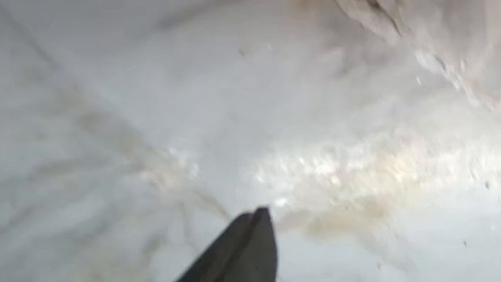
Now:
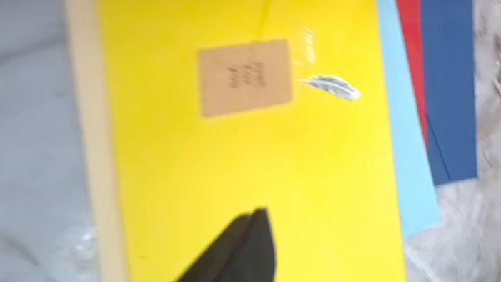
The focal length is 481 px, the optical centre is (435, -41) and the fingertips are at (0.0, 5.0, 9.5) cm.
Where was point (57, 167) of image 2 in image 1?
[242, 125]
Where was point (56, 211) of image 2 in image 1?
[245, 171]
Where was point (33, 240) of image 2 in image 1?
[226, 198]
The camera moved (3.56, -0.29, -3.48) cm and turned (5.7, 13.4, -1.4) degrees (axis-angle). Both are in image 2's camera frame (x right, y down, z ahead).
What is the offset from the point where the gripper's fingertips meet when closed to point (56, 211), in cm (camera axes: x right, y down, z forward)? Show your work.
In image 1: (245, 171)
Lens distortion: small
Corrected for the turn = (245, 171) rotated by (-5.7, -13.4, 1.4) degrees = (75, 259)
Shift in y = 259 - 211 = 48 px
Pixels from centre = 259 - (-41) = 300 px
Depth = (focal length * move down - pixels from centre * move ahead) / shift = (481 * (-0.29) - 300 * (-3.48)) / 48 = (-139.49 - (-1044)) / 48 = 904.51 / 48 = 18.8 cm
Right of the camera: about -14.9 cm
Down from the camera: about 9.2 cm
Offset = (right, down, depth) - fingertips = (-14.9, 9.2, 18.8) - (0.0, 5.0, 9.5) = (-14.9, 4.2, 9.3) cm
Between the fingers? no
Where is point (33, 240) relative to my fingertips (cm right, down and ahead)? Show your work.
In image 1: (226, 198)
Lens distortion: small
Corrected for the turn = (226, 198) rotated by (-5.7, -13.4, 1.4) degrees = (46, 297)
Shift in y = 297 - 240 = 57 px
Pixels from centre = 297 - (-41) = 338 px
Depth = (focal length * move down - pixels from centre * move ahead) / shift = (481 * (-0.29) - 338 * (-3.48)) / 57 = (-139.49 - (-1176.24)) / 57 = 1036.75 / 57 = 18.2 cm
Right of the camera: about -15.3 cm
Down from the camera: about 9.9 cm
Offset = (right, down, depth) - fingertips = (-15.3, 9.9, 18.2) - (0.0, 5.0, 9.5) = (-15.3, 4.9, 8.7) cm
Between the fingers? no
